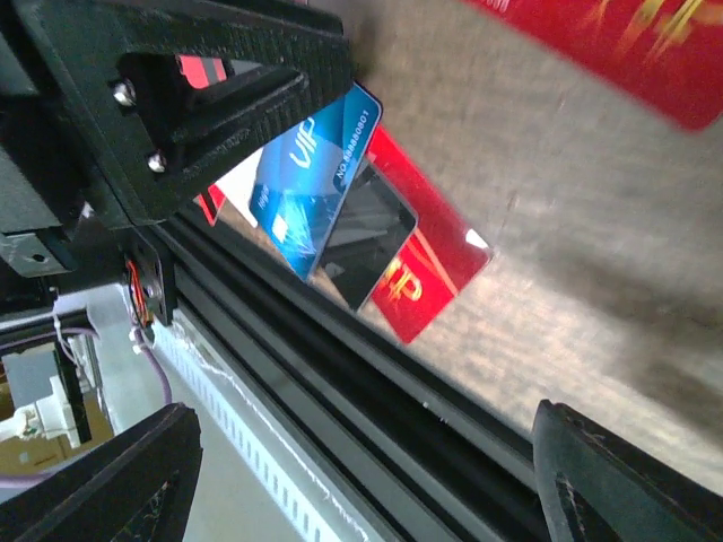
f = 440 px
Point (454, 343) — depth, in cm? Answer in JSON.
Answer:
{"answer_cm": 14.5}
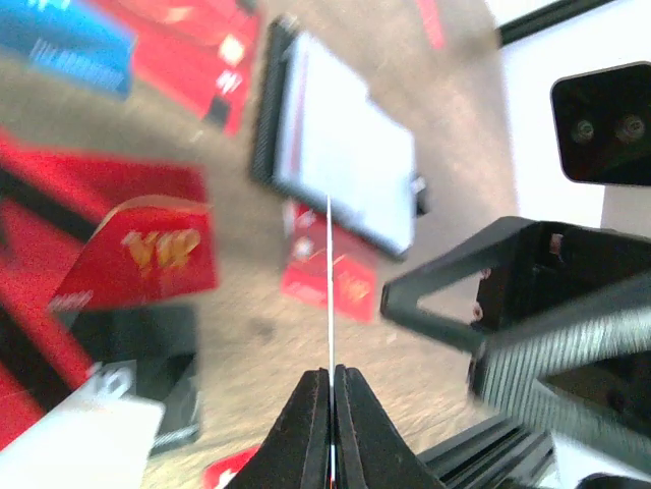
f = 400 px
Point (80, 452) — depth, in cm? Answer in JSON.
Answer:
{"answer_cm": 12.0}
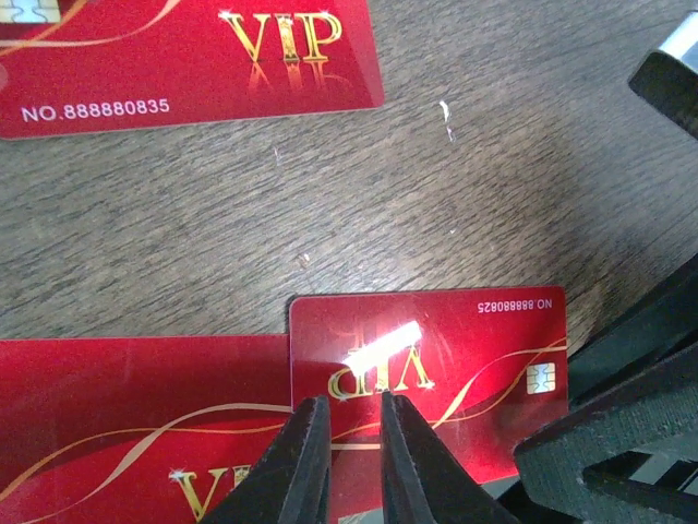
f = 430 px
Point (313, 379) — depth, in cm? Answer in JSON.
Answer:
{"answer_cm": 10.2}
